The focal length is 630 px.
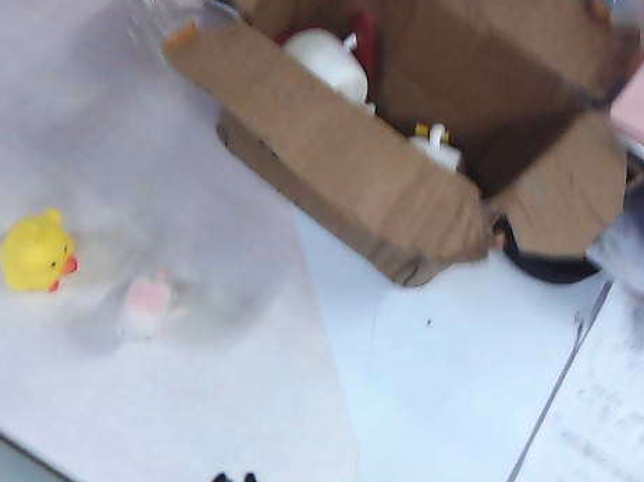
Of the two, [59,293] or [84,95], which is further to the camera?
[84,95]

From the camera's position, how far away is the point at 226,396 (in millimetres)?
397

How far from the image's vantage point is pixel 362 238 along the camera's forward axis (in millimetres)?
451

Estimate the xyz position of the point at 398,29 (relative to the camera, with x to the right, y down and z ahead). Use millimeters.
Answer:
(52, -144, 434)

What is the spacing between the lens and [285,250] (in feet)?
1.493

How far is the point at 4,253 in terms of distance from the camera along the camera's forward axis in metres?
0.362

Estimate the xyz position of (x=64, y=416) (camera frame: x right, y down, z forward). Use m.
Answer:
(-0.149, 0.102, 0.364)

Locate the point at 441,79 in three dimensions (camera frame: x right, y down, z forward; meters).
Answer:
(0.083, -0.112, 0.441)

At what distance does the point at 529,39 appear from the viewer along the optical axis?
0.397 metres

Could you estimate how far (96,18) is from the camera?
1.600ft

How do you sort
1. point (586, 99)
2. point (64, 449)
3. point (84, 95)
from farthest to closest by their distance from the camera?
point (84, 95), point (586, 99), point (64, 449)

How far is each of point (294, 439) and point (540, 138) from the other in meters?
0.247

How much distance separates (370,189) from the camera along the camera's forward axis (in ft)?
1.120

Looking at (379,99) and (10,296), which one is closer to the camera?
(10,296)

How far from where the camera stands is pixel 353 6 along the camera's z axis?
44.0 centimetres

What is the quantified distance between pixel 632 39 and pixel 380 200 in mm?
193

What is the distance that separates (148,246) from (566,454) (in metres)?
0.326

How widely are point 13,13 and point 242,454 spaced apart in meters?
0.361

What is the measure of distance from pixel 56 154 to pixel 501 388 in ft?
1.163

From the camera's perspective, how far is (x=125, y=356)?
38.8 centimetres

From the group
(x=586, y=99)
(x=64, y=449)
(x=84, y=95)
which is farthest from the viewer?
(x=84, y=95)

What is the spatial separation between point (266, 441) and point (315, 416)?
3.6 cm
